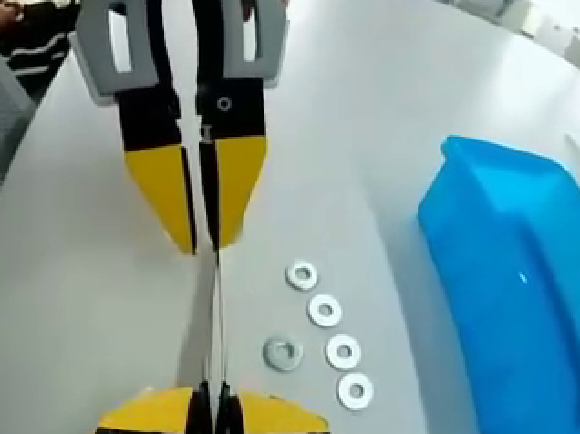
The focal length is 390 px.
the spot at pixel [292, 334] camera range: 0.156 m.
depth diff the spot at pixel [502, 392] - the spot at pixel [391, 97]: -0.180 m.
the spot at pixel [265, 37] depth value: 0.133 m.
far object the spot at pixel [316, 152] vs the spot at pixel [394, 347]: The spot at pixel [316, 152].
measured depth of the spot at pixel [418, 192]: 0.239 m.
